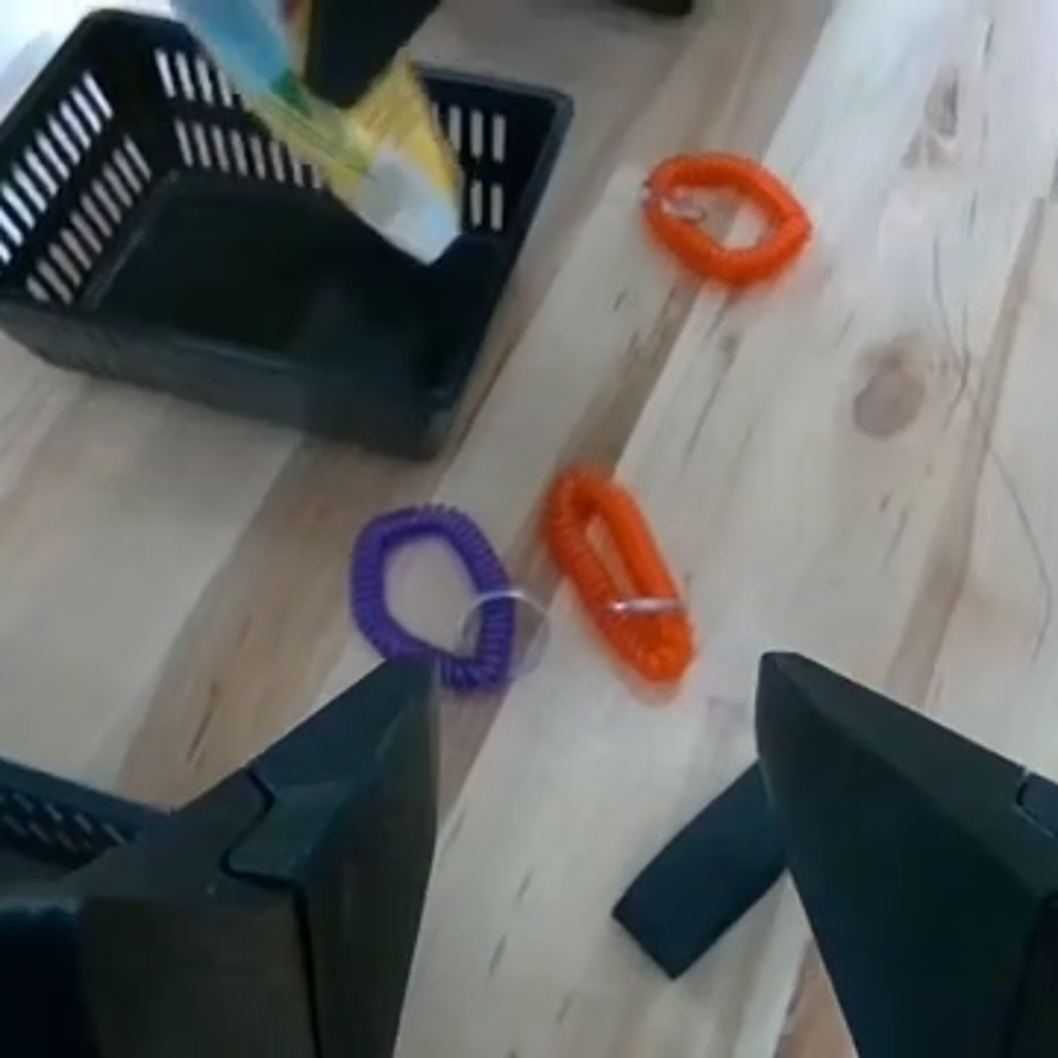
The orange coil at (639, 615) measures 2.4cm across.
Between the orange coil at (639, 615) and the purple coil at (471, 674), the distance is 4.5cm.
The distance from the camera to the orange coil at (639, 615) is 24.2cm.
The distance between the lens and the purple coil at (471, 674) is 24.1cm.
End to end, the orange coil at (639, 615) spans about 6.5cm.
